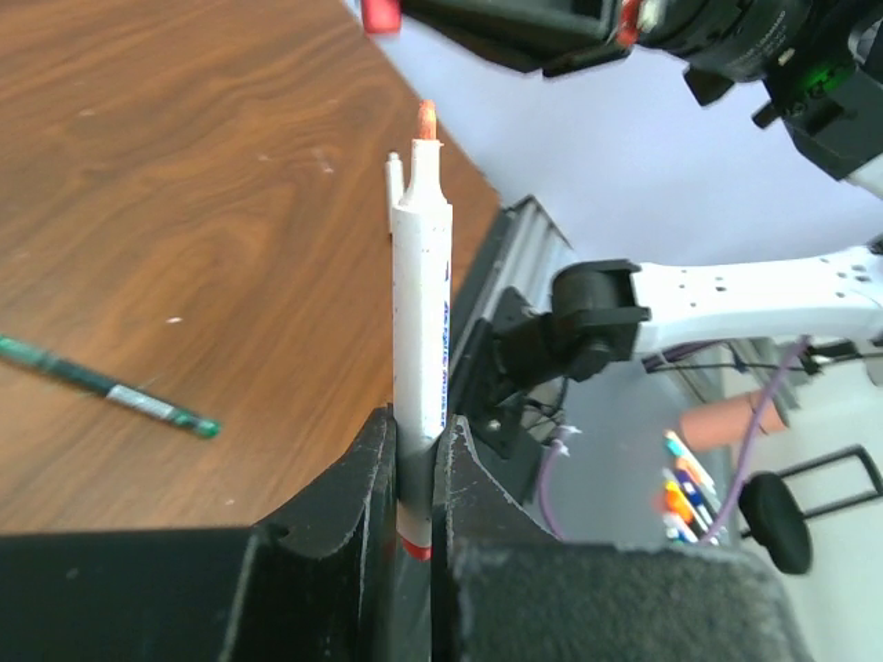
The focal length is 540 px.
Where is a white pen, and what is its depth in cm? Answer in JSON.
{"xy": [421, 214], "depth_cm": 10.6}
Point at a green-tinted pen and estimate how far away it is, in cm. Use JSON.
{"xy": [17, 352], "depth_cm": 25.0}
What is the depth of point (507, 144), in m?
0.707
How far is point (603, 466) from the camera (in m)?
0.610
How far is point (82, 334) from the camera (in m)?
0.277
